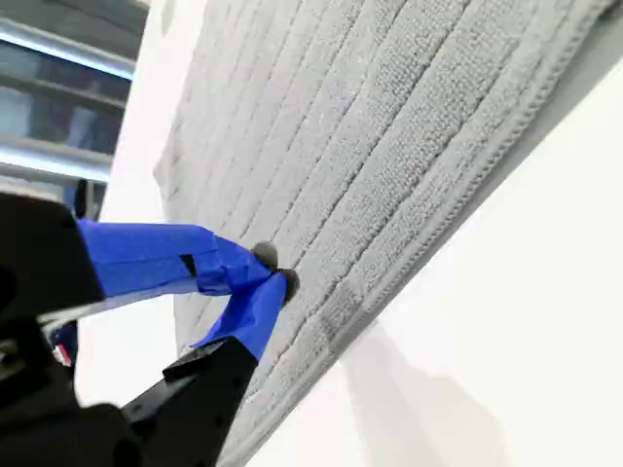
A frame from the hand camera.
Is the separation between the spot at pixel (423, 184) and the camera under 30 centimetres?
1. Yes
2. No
1
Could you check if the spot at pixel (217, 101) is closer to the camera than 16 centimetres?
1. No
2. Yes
1
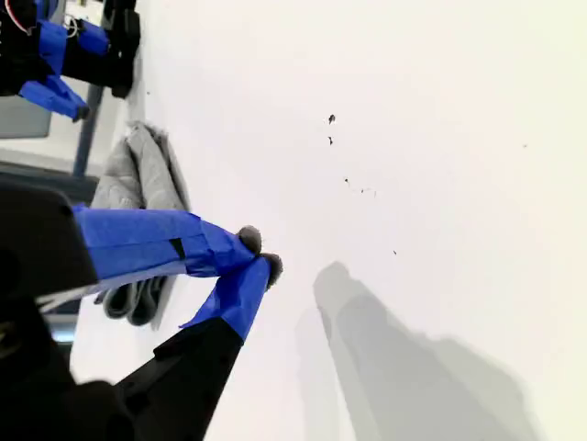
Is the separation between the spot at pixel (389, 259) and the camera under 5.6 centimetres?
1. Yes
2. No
2
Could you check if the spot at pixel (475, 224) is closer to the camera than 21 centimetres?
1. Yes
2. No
1
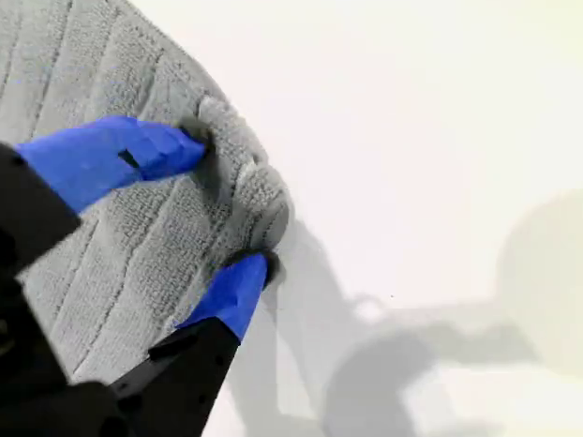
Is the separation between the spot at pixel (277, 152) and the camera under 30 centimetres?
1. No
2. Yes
2
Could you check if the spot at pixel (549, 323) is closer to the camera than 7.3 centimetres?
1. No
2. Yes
1
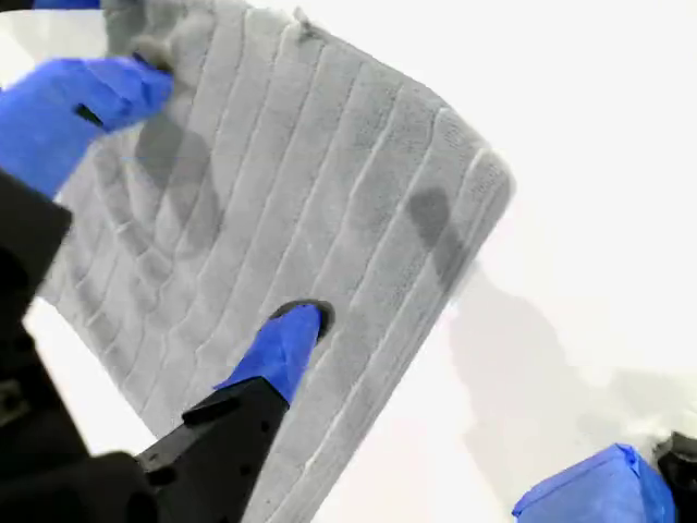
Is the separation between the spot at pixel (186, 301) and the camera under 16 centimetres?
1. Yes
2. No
2
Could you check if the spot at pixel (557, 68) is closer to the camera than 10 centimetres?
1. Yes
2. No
2
